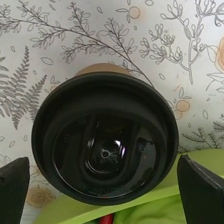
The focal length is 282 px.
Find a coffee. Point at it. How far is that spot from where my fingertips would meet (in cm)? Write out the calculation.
Where the fingertips would meet: pixel (103, 163), depth ≈ 14.9 cm
Coffee: pixel (105, 137), depth ≈ 15.6 cm
Ahead = object depth - fingertip depth = 15.6 - 14.9 = 0.7 cm
Right of the fingertips ≈ 0.1 cm
Down from the fingertips ≈ -1.4 cm
Total distance = √(ahead² + right² + down²) = √(0.7² + 0.1² + (-1.4)²) = 1.6 cm
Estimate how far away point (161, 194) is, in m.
0.203
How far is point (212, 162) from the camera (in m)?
0.230
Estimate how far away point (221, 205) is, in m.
0.093
